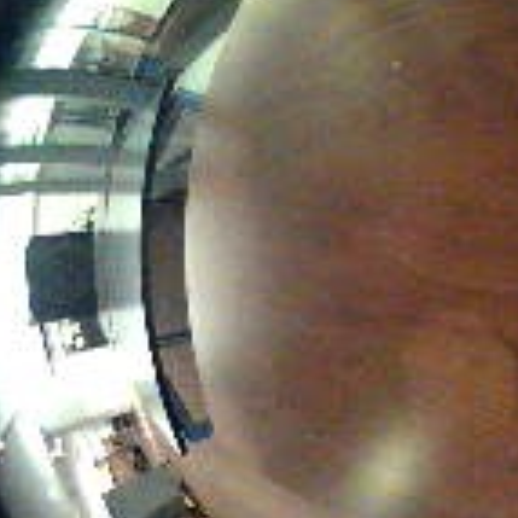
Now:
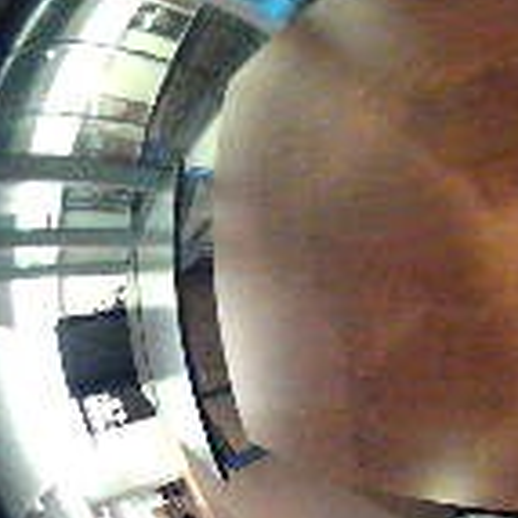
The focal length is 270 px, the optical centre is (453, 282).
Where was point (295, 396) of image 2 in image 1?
[285, 428]
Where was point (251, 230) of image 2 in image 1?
[237, 193]
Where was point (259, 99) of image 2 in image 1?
[279, 12]
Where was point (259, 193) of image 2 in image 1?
[254, 142]
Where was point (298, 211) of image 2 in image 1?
[316, 188]
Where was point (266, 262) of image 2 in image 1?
[254, 248]
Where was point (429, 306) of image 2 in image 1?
out of view
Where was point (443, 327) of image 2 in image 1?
out of view
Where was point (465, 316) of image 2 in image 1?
out of view
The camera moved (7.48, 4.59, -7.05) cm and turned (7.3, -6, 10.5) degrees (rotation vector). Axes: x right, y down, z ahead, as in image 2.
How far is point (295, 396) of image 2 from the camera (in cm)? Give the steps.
Match in image 1: (285, 428)
Lens distortion: too large to triangulate
Estimated depth ≈ 25.3 cm
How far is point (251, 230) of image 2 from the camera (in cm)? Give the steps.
Match in image 1: (237, 193)
Lens distortion: too large to triangulate
Estimated depth ≈ 27.4 cm
